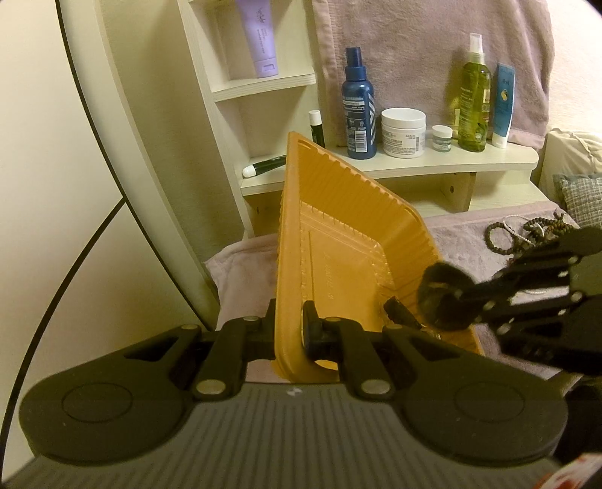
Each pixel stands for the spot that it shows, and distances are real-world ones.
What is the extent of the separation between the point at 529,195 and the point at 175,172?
669 mm

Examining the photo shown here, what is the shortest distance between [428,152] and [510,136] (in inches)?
7.32

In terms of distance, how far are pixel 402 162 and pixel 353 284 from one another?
0.600ft

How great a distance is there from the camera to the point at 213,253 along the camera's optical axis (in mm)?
568

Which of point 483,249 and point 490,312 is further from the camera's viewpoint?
point 483,249

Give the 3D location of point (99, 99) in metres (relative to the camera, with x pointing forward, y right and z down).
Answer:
(0.297, -0.289, -0.206)

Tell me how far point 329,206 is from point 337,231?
0.032 metres

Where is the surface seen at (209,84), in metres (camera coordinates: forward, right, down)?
(0.264, -0.095, -0.170)

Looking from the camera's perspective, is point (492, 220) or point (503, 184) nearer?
point (492, 220)

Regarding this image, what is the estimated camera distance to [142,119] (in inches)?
14.56

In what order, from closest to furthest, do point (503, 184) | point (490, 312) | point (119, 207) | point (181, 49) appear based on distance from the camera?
point (490, 312) → point (181, 49) → point (119, 207) → point (503, 184)

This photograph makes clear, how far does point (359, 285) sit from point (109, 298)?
1.151 feet

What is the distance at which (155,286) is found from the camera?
475 mm

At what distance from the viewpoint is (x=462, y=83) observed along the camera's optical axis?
302 millimetres

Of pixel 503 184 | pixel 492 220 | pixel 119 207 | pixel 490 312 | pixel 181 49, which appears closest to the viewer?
pixel 490 312

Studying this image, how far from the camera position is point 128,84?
0.326 m

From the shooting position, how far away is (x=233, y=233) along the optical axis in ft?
1.756

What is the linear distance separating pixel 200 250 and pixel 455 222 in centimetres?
47.6

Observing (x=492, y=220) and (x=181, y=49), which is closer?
(x=181, y=49)

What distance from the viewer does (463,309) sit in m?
0.167

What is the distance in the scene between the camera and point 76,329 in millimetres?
264

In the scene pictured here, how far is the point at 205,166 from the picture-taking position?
43.8cm

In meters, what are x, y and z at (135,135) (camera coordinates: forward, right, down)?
(0.351, -0.240, -0.155)
